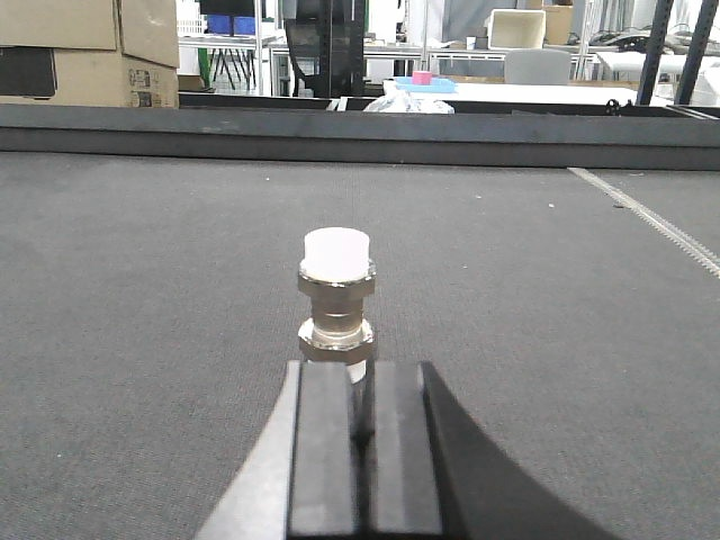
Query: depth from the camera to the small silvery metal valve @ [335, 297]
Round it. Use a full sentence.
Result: From the lens, the small silvery metal valve @ [335, 297] is about 29 cm away.
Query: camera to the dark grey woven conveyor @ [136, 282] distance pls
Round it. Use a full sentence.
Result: Looking through the camera, the dark grey woven conveyor @ [136, 282] is about 50 cm away.
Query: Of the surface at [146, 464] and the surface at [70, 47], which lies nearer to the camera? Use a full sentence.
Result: From the camera's viewpoint, the closer of the surface at [146, 464] and the surface at [70, 47] is the surface at [146, 464].
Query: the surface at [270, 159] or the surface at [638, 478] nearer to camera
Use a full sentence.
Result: Comparing the surface at [270, 159] and the surface at [638, 478], the smaller distance from the camera belongs to the surface at [638, 478].
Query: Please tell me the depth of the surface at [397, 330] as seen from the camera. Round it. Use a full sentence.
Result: The depth at the surface at [397, 330] is 43 cm.
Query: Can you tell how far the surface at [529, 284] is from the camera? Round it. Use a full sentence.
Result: The surface at [529, 284] sits 51 cm from the camera.
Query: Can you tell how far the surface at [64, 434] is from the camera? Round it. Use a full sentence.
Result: The surface at [64, 434] lies at roughly 32 cm from the camera.
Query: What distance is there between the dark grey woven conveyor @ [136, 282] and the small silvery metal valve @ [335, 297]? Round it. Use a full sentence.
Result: The dark grey woven conveyor @ [136, 282] and the small silvery metal valve @ [335, 297] sit about 28 cm from each other.
